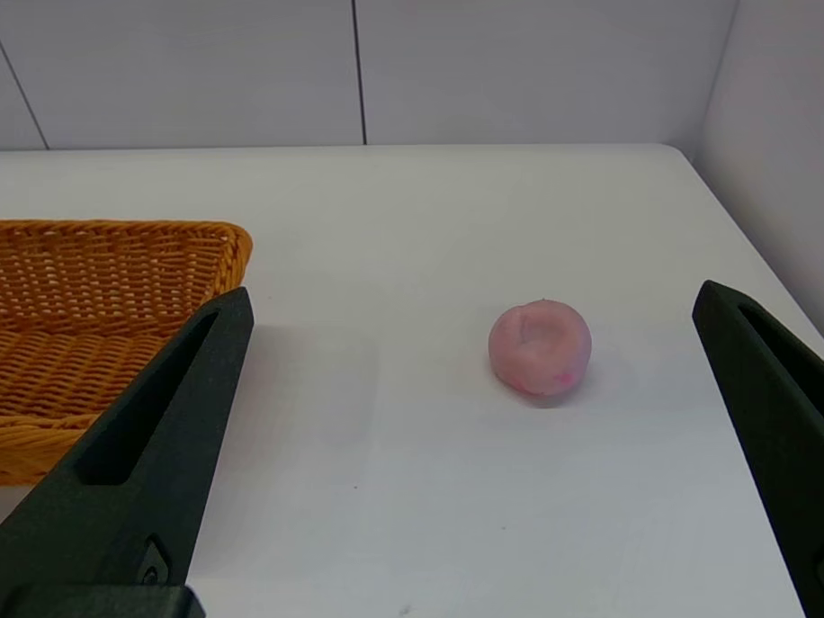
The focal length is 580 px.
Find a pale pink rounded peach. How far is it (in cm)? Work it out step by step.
Location: (539, 335)
Endpoints: (488, 347), (591, 347)
Size in the image = 591 - 488 = 103 px
Actual size ≈ 5.9 cm
Distance = focal length × actual size / size in the image = 580 × 5.9 / 103 = 33.2 cm
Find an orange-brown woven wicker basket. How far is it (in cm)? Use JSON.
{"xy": [11, 316], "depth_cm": 40.7}
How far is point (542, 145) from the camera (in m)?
0.644
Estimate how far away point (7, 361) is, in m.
0.382
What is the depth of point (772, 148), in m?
0.495
